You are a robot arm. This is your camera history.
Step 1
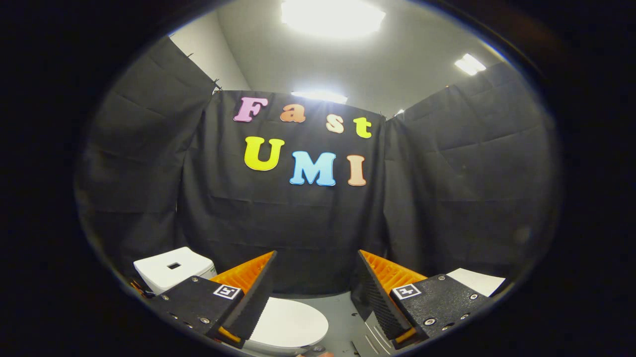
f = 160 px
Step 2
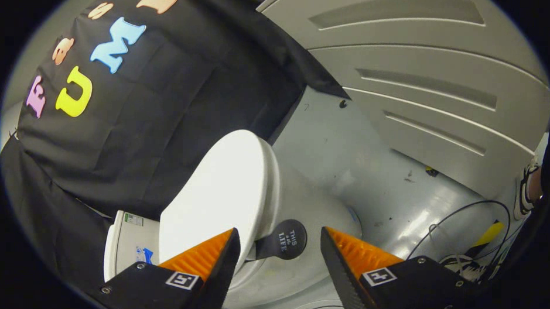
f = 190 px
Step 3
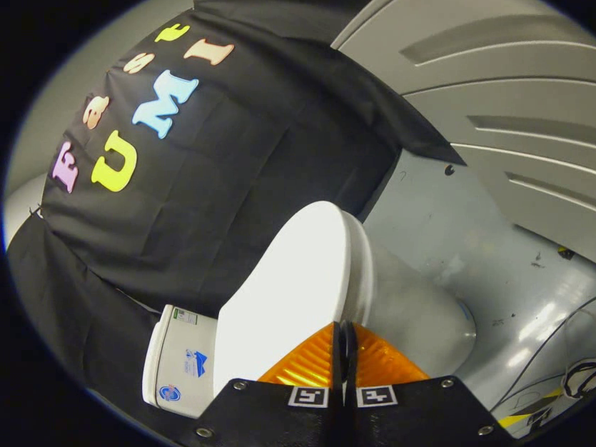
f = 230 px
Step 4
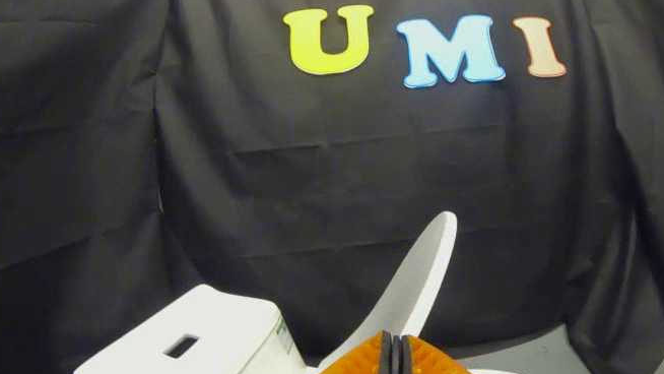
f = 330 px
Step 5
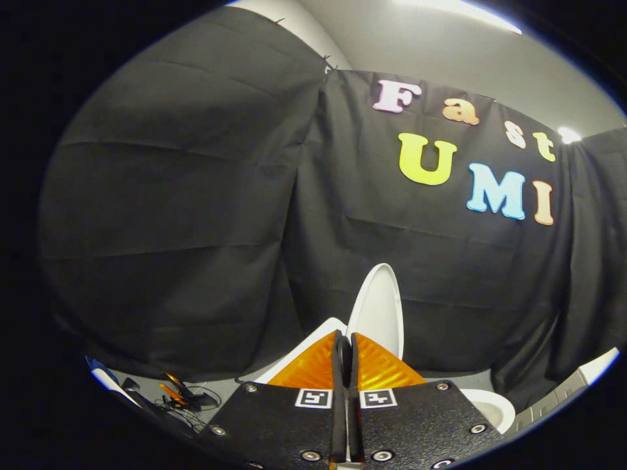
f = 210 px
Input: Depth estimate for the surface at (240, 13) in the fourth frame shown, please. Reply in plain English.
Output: The distance from the camera to the surface at (240, 13) in the fourth frame shown is 1.13 m.
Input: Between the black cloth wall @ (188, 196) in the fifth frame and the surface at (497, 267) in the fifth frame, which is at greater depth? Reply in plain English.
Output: Out of the black cloth wall @ (188, 196) in the fifth frame and the surface at (497, 267) in the fifth frame, the one further from the camera is the surface at (497, 267) in the fifth frame.
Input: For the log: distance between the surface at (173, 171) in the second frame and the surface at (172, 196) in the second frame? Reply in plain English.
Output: In the real scene, the surface at (173, 171) in the second frame and the surface at (172, 196) in the second frame are separated by 0.20 m, point to point.
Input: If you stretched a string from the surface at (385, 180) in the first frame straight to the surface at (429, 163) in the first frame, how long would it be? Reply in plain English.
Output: The surface at (429, 163) in the first frame lies at a distance from the surface at (385, 180) in the first frame of about 0.39 m.
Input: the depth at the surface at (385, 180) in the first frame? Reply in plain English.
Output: As far as I can tell, the surface at (385, 180) in the first frame is 1.23 m from the camera.
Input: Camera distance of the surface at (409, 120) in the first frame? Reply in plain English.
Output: From where the picture was taken, the surface at (409, 120) in the first frame is about 1.22 m away.
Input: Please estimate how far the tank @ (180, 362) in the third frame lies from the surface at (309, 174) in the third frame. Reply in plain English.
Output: Taking depth into account, the tank @ (180, 362) in the third frame and the surface at (309, 174) in the third frame are 0.95 m apart.
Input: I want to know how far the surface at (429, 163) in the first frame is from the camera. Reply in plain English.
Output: Relative to the camera, the surface at (429, 163) in the first frame sits at a depth of 0.92 m.
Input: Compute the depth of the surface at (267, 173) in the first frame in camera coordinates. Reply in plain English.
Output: Relative to the camera, the surface at (267, 173) in the first frame sits at a depth of 1.22 m.
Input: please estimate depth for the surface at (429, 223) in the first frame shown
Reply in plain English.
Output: The surface at (429, 223) in the first frame shown sits 0.80 m from the camera.
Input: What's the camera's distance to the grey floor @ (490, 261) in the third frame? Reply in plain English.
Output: The depth of the grey floor @ (490, 261) in the third frame is 0.39 m.
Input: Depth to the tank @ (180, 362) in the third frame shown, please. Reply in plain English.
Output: The camera sees the tank @ (180, 362) in the third frame shown at a depth of 0.36 m.
